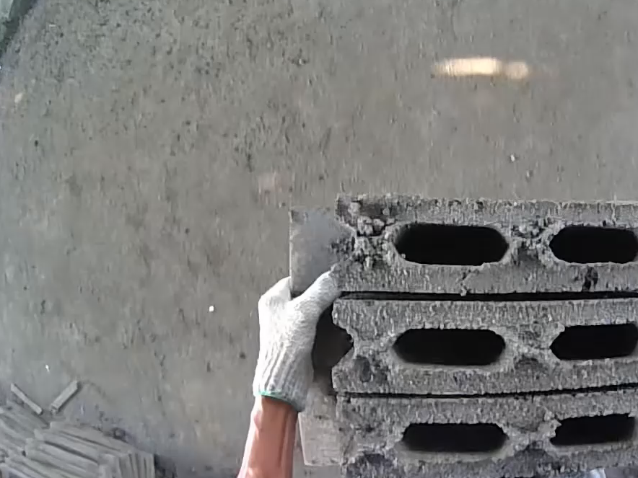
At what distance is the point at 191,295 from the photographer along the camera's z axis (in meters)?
1.472

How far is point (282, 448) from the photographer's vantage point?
0.414 metres

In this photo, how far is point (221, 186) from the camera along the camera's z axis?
4.900ft

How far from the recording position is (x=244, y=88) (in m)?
1.525

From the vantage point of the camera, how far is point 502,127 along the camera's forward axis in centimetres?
125.7

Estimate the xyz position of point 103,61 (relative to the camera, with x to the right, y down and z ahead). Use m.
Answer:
(-1.028, -0.769, 1.737)

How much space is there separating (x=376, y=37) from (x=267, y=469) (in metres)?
1.379

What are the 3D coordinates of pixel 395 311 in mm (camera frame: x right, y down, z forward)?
(55, 53, 319)

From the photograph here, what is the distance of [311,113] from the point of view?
1452 millimetres

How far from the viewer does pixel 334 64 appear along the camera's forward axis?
4.718 ft

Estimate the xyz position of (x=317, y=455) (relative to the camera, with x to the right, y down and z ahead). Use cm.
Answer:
(-1.3, 24.8, 47.3)

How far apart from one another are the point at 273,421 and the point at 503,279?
0.867ft

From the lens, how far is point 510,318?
29.9 centimetres

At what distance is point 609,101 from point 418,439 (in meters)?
1.334

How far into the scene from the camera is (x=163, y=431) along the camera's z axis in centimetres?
145.4

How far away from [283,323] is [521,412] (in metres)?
0.245
